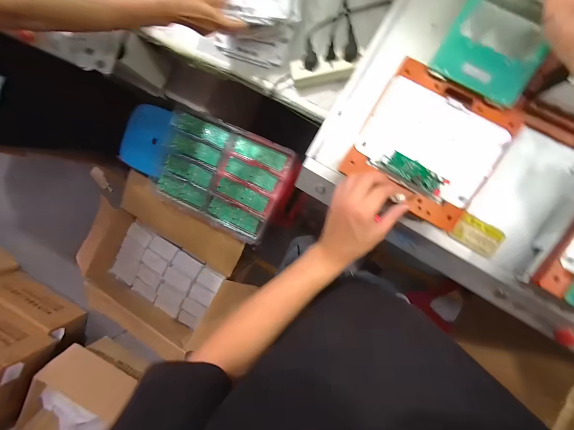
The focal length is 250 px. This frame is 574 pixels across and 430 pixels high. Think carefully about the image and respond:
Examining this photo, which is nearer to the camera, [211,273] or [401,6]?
[401,6]

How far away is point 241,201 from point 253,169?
125 millimetres

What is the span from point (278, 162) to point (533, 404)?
3.075 feet

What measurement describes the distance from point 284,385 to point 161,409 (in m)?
0.13

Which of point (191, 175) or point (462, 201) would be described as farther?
point (191, 175)

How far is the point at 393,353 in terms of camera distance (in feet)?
1.01

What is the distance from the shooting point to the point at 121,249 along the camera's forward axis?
1.30 meters

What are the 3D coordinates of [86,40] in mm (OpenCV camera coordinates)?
(-456, -396, 567)

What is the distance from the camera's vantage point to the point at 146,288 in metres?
1.33

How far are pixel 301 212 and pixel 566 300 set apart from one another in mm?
959

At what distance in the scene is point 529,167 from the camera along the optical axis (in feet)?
1.42

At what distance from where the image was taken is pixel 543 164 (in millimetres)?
418

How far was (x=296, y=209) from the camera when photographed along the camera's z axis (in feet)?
4.09

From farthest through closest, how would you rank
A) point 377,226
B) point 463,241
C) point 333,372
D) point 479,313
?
1. point 479,313
2. point 463,241
3. point 377,226
4. point 333,372

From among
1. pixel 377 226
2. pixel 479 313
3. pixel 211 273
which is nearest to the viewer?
pixel 377 226

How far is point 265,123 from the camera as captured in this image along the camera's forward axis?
1006 mm

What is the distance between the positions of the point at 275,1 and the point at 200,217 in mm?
700

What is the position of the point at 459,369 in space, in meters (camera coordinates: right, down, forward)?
(0.195, 0.174, 0.282)

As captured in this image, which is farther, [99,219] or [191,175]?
[99,219]

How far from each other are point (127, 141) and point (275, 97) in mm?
692

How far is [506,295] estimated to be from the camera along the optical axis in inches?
17.70

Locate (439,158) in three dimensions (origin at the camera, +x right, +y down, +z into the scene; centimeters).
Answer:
(24.9, -9.2, 40.6)

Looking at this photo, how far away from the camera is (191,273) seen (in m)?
1.25
